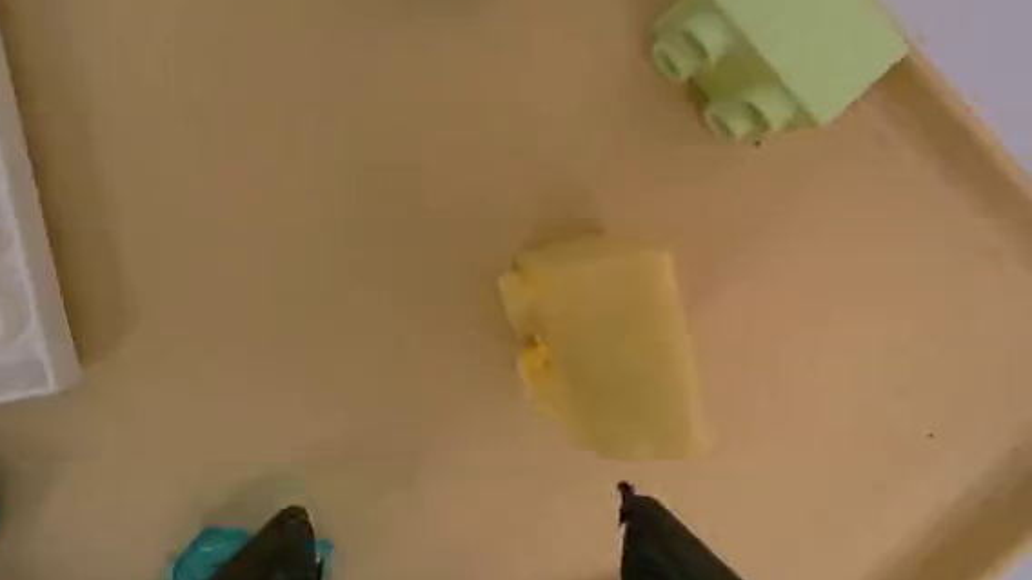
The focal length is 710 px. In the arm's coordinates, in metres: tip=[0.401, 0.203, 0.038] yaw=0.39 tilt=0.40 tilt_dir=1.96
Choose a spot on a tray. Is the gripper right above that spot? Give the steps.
Tray: at (298, 140)
Spot straight below the gripper: (469, 426)
Error right in the image ≈ -0.036 m
Error up in the image ≈ 0.062 m
Image right, in the arm's axes = (cos(yaw), sin(yaw)) = (cos(0.39), sin(0.39)) = (0.925, 0.380)
Image up, in the arm's axes = (-sin(yaw), cos(yaw)) = (-0.380, 0.925)
Move = error right × image right + error up × image up = -0.036 × (0.925, 0.380) + 0.062 × (-0.380, 0.925) = (-0.057, 0.044) m
Target = tip + move = (0.401, 0.203) + (-0.057, 0.044) = (0.344, 0.247) m
Length of the move = √((-0.057)² + 0.044²) = 0.072 m
Lined up (within 0.02 m)? 0.072 ≥ 0.02, so no
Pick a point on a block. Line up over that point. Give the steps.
Block: at (780, 35)
Spot straight below the gripper: (469, 426)
Error right in the image ≈ 0.052 m
Error up in the image ≈ 0.075 m
Image right, in the arm's axes = (cos(yaw), sin(yaw)) = (cos(0.39), sin(0.39)) = (0.925, 0.380)
Image up, in the arm's axes = (-sin(yaw), cos(yaw)) = (-0.380, 0.925)
Move = error right × image right + error up × image up = 0.052 × (0.925, 0.380) + 0.075 × (-0.380, 0.925) = (0.020, 0.089) m
Target = tip + move = (0.401, 0.203) + (0.020, 0.089) = (0.421, 0.292) m
Length of the move = √(0.020² + 0.089²) = 0.091 m
Already lined up (within 0.02 m)? 0.091 ≥ 0.02, so no
